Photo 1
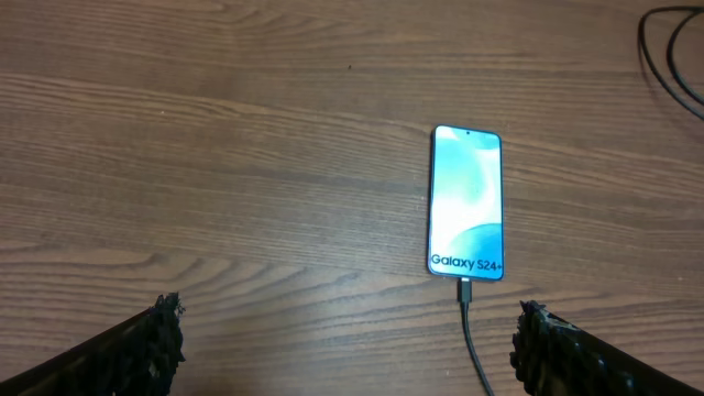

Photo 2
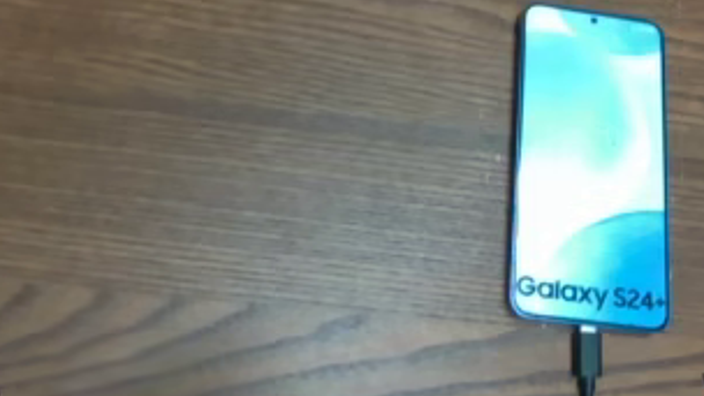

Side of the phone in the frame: right.
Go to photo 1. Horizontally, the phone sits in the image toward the right.
